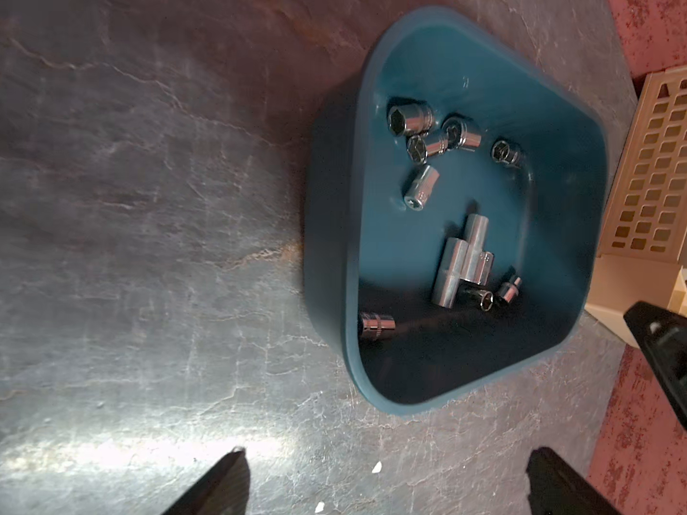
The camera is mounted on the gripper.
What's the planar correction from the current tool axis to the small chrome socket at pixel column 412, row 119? Right: 1.4cm / up: 8.2cm.
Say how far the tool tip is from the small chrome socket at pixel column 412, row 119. 16.6cm.
